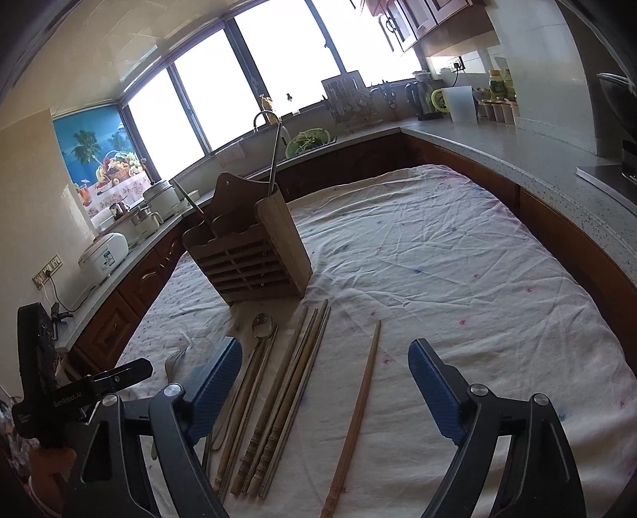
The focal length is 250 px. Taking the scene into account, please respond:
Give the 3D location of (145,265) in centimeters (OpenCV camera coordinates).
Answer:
(-95.9, -4.3, 106.8)

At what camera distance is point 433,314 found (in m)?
0.227

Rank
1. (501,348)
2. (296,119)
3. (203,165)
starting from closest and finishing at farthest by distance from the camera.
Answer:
1. (501,348)
2. (296,119)
3. (203,165)

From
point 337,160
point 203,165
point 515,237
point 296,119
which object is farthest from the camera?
point 203,165

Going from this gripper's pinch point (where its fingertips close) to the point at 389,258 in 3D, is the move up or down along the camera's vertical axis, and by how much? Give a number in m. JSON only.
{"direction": "up", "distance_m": 0.058}

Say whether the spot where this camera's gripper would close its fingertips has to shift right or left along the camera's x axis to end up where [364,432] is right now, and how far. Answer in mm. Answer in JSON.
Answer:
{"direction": "right", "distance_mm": 31}

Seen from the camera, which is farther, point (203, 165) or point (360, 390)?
point (203, 165)

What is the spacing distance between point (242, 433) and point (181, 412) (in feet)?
0.558

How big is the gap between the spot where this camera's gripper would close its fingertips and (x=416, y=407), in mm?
105

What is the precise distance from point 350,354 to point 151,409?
19.4 centimetres

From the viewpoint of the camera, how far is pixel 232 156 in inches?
65.83

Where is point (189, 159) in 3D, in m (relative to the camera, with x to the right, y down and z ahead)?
(-1.257, -1.068, 1.873)

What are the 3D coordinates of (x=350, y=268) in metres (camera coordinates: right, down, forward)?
(0.037, -0.007, 0.340)

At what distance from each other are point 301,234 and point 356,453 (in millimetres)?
406

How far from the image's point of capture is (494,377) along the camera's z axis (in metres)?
0.150

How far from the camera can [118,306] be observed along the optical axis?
0.848 m

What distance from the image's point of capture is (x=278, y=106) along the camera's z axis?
1.563 metres

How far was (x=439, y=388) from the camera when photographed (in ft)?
0.254

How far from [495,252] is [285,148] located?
165.1cm

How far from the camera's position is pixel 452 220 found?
33.7 cm

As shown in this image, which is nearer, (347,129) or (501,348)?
(501,348)

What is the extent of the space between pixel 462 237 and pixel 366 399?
24.6 cm

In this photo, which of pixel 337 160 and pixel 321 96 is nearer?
pixel 337 160

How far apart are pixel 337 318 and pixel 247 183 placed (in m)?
0.214

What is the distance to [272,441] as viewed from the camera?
6.96 inches

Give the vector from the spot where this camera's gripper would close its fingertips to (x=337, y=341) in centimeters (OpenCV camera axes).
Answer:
(1.3, 3.5, 12.0)

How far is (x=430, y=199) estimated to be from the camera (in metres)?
0.416
